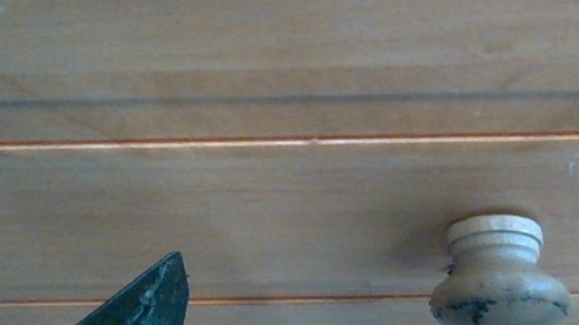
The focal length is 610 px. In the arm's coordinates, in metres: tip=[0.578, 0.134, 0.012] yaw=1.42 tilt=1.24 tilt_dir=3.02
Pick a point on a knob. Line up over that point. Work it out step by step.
Knob: at (497, 298)
Spot straight below the gripper: (422, 292)
Gap right in the image: about 0.013 m
Gap up in the image: about -0.003 m
Image right, in the arm's axes = (cos(yaw), sin(yaw)) = (cos(1.42), sin(1.42)) = (0.150, 0.989)
Image up, in the arm's axes = (-sin(yaw), cos(yaw)) = (-0.989, 0.150)
Move = gap right * image right + gap up * image up = 0.013 * (0.150, 0.989) + (-0.003) * (-0.989, 0.150) = (0.005, 0.012) m
Goal = tip + move = (0.578, 0.134) + (0.005, 0.012) = (0.583, 0.146) m
Length of the move = sqrt(0.005^2 + 0.012^2) = 0.013 m
Lined up before the move (within 0.02 m)? 0.013 < 0.02, so yes
